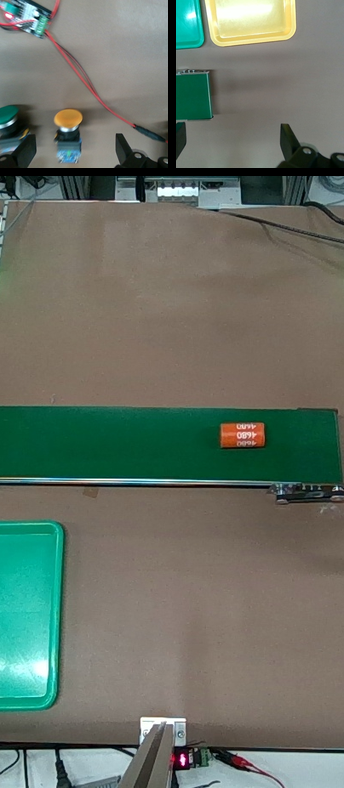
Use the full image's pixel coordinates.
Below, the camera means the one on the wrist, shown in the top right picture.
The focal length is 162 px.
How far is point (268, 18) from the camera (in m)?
0.510
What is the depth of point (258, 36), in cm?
51.3
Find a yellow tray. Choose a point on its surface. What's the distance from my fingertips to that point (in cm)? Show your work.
Where the fingertips would meet: at (234, 127), depth: about 16.4 cm
Yellow tray: at (248, 6), depth: about 50.0 cm
Ahead = object depth - fingertip depth = 50.0 - 16.4 = 33.6 cm
Right of the fingertips: about 2.1 cm
Down from the fingertips: about -25.4 cm
Straight-line distance = sqrt(ahead^2 + right^2 + down^2) = sqrt(33.6^2 + 2.1^2 + (-25.4)^2) = 42.2 cm
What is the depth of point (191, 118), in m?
0.512
